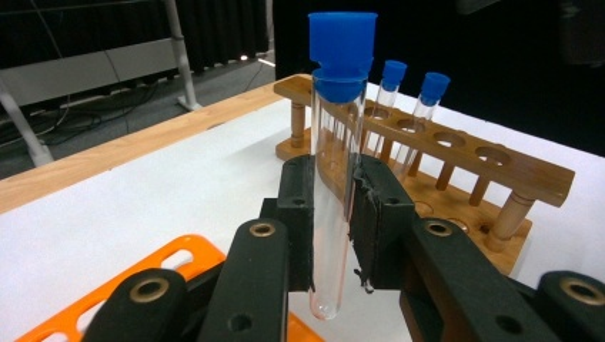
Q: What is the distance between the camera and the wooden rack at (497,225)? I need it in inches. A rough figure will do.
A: roughly 9 in
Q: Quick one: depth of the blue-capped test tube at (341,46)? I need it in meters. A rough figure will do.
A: roughly 0.06 m
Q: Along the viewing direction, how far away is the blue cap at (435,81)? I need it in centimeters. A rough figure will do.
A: roughly 21 cm
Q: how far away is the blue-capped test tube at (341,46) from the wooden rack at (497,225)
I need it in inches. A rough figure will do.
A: roughly 9 in
